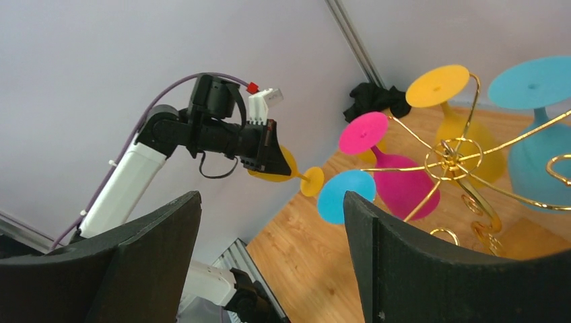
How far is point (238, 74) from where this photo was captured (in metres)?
0.815

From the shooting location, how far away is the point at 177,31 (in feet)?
2.353

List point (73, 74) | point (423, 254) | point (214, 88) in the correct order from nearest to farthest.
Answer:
point (423, 254) < point (214, 88) < point (73, 74)

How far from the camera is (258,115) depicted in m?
0.530

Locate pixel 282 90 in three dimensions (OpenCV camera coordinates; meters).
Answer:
(-0.001, -0.212, 0.888)

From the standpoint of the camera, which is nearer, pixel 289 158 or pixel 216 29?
pixel 289 158

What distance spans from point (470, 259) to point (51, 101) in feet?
2.715

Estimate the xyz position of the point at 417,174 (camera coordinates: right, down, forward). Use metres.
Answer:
(0.196, 0.022, 0.419)

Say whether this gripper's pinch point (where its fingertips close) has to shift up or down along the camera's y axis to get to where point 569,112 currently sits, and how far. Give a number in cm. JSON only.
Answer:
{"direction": "up", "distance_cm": 6.0}

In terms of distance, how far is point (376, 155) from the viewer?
41.9 cm

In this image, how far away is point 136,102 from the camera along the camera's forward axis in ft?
2.373

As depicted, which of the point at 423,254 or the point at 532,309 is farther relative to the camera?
the point at 423,254

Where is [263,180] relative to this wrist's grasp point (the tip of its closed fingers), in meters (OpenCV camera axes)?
(-0.057, 0.049, 0.804)

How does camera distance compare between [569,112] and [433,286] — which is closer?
[433,286]

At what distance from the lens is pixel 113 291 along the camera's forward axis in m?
0.073

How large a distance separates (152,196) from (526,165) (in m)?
0.809

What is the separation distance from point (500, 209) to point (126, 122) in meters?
0.854

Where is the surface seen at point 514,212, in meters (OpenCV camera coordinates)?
(0.430, 0.099, 0.531)

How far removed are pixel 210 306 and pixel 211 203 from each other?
0.297 metres

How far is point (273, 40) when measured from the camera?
32.74 inches

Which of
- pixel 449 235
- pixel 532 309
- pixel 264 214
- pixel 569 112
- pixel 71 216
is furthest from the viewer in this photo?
pixel 264 214

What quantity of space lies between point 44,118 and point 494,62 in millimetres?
1027

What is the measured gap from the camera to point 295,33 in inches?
33.61

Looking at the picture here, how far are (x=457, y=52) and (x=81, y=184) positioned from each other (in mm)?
989

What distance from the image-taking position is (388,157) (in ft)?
1.389

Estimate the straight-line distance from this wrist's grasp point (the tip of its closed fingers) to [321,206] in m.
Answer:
0.211

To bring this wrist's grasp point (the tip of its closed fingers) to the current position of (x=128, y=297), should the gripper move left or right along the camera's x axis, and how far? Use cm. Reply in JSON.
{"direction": "left", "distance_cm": 3.7}
